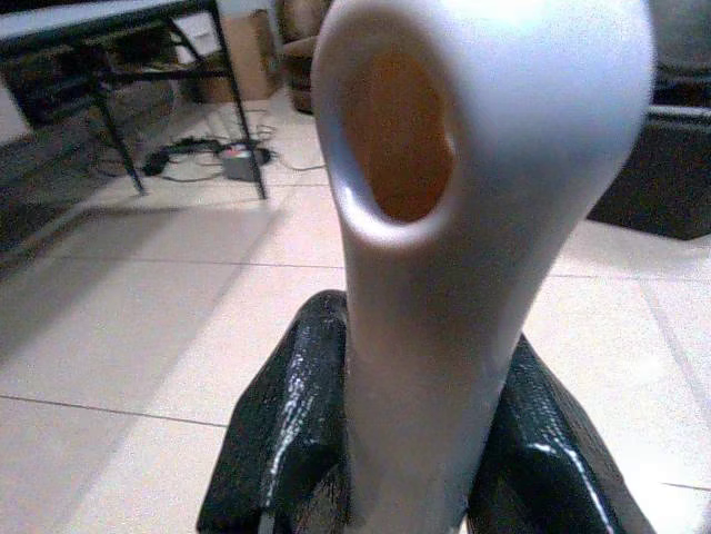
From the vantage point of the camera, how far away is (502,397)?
0.205 feet

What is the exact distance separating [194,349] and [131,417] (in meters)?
0.181

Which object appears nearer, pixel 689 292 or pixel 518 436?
pixel 518 436

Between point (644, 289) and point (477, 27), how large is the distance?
111.2 centimetres

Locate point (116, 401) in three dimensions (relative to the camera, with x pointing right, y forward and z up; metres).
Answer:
(-0.478, 0.890, -0.260)

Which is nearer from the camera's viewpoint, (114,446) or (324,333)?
(324,333)

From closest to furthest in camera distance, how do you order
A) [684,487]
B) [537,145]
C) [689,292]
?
[537,145]
[684,487]
[689,292]

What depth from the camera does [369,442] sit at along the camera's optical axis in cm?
6.1

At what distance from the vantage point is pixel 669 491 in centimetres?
66.4

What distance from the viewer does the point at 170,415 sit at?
85.1 centimetres

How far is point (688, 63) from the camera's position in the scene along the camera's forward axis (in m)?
0.981

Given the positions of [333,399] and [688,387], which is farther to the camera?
[688,387]

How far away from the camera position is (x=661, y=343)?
866 millimetres

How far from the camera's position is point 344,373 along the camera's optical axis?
0.062 meters

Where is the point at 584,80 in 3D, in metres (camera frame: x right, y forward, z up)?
(0.027, 0.054, 0.022)

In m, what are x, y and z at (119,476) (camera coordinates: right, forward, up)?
(-0.405, 0.765, -0.352)

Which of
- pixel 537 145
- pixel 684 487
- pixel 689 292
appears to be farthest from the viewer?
pixel 689 292

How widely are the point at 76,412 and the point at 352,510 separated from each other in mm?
1005

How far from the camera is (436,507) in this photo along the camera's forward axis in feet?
0.210

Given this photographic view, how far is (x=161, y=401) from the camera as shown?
0.879 meters

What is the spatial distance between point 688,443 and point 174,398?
0.894m

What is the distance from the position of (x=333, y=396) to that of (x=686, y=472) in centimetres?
84.6

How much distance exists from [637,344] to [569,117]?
976mm
